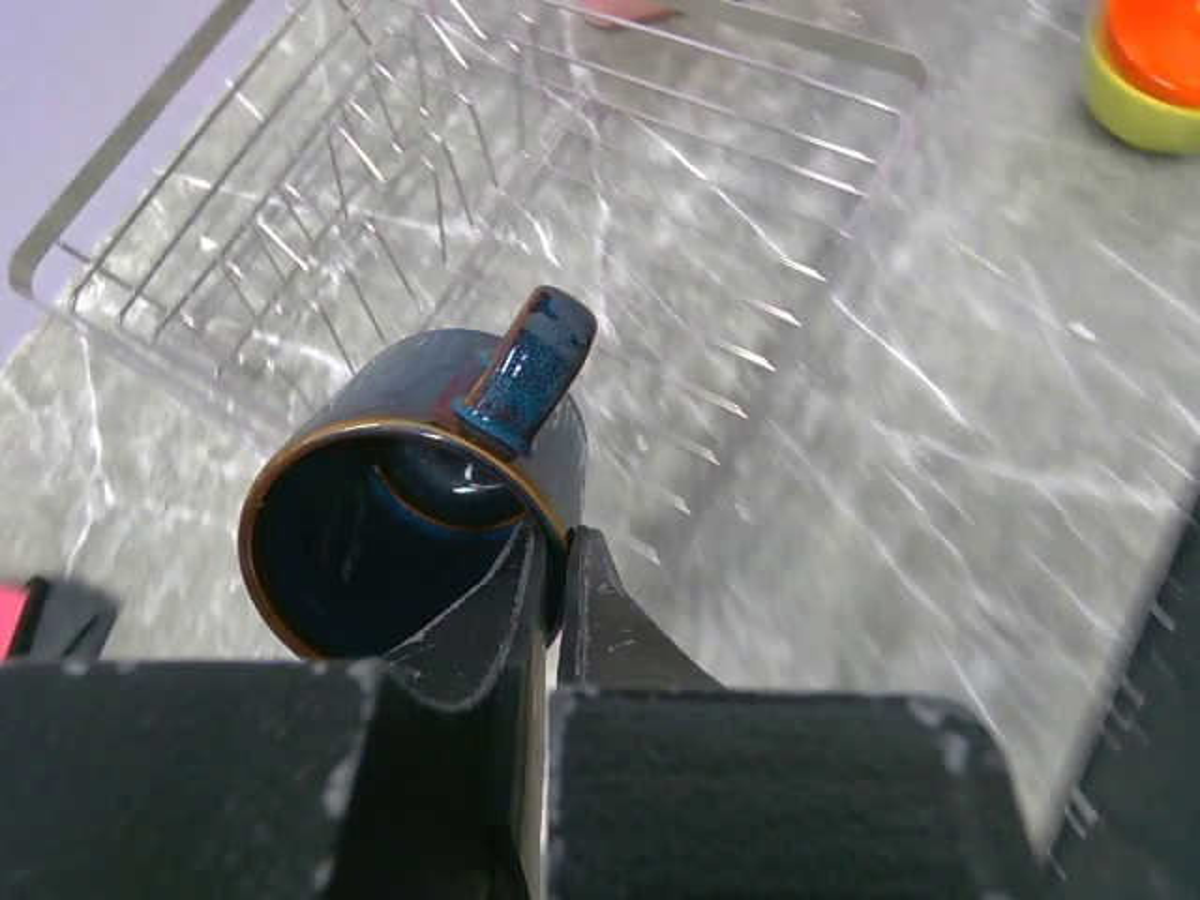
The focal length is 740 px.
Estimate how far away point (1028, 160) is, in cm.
42.9
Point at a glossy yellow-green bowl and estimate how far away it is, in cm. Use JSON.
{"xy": [1148, 122], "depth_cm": 37.8}
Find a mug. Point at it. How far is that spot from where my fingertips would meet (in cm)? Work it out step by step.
Where the fingertips would meet: at (568, 542), depth ≈ 14.9 cm
Mug: at (385, 510), depth ≈ 17.9 cm
Forward = object depth - fingertip depth = 17.9 - 14.9 = 3.0 cm
Right of the fingertips ≈ -4.6 cm
Down from the fingertips ≈ -0.4 cm
Straight-line distance = √(forward² + right² + down²) = √(3.0² + (-4.6)² + (-0.4)²) = 5.5 cm
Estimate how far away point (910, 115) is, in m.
0.451
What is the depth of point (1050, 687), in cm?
34.3
